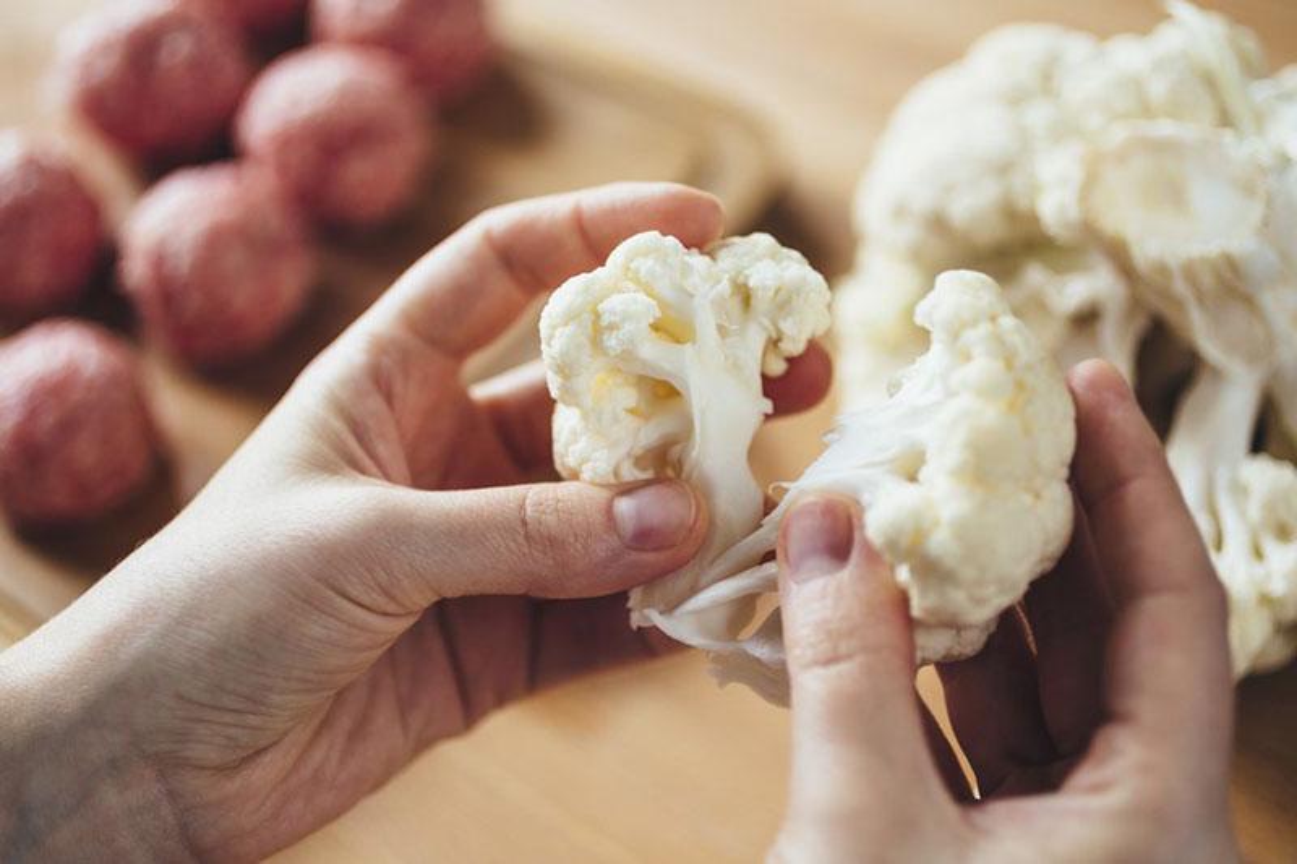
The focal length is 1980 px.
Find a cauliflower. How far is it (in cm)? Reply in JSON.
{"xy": [934, 485], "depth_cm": 27.9}
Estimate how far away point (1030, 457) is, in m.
0.282
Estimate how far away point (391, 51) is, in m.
0.491
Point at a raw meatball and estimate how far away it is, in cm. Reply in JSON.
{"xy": [216, 261], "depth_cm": 43.2}
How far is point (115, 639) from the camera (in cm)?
31.4
